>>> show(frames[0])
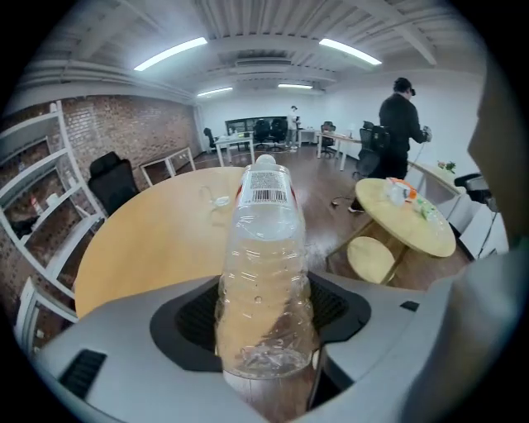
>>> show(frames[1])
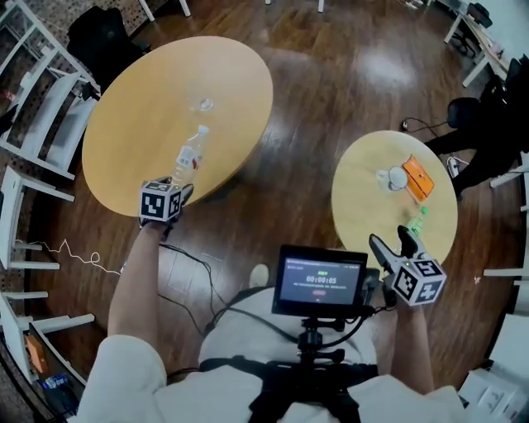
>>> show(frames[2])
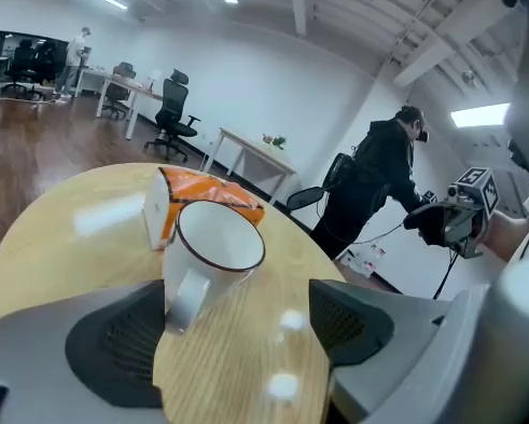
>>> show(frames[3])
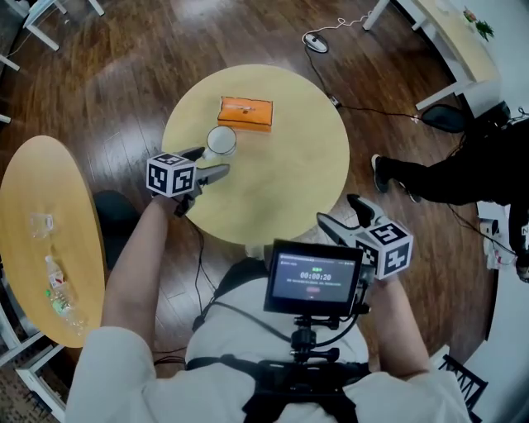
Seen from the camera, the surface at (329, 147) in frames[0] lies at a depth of 13.8 ft.
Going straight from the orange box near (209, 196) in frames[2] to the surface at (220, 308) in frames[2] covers 0.4 ft.
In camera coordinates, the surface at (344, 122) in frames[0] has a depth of 10.6 ft.
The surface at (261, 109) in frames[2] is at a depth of 7.6 ft.
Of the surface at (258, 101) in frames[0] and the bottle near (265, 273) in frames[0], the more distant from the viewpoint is the surface at (258, 101) in frames[0].
